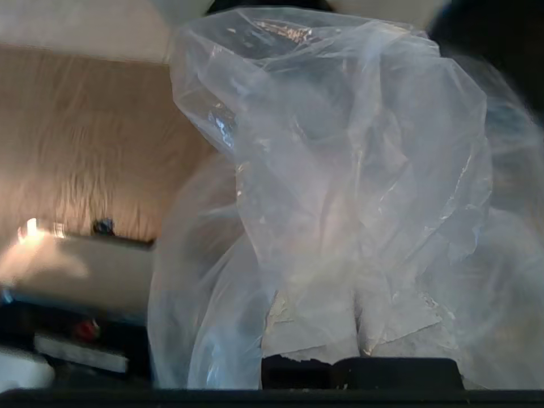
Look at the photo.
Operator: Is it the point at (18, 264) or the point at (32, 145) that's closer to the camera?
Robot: point at (18, 264)
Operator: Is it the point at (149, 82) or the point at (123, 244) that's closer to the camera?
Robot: point at (123, 244)
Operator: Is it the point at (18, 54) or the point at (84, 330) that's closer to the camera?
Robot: point at (84, 330)
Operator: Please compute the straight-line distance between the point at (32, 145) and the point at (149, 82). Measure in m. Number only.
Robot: 0.295
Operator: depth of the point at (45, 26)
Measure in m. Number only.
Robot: 0.909
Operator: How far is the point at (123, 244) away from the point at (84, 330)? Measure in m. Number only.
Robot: 0.128
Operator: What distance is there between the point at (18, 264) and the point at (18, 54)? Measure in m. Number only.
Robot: 0.599
